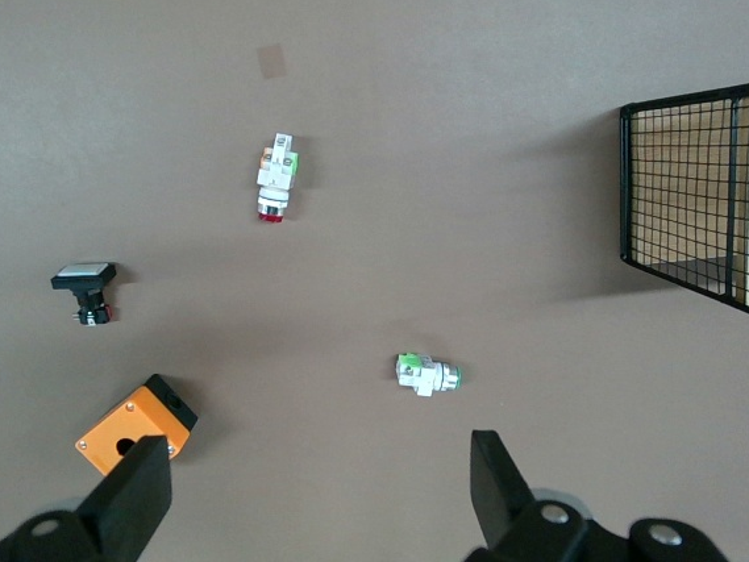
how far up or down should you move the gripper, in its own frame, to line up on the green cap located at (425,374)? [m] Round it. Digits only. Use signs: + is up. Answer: -0.09
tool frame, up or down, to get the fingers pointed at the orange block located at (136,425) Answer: down
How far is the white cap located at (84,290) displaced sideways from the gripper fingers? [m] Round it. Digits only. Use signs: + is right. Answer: -0.26
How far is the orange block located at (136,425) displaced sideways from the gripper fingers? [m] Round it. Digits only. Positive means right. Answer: -0.20
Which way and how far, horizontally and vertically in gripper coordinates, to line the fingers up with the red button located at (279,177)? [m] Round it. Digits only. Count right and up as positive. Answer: (-0.06, +0.10)
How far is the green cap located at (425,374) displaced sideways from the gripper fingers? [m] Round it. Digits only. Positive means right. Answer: +0.08
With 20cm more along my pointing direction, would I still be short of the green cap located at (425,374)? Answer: yes
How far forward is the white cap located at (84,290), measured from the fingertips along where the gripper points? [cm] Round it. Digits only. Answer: 33
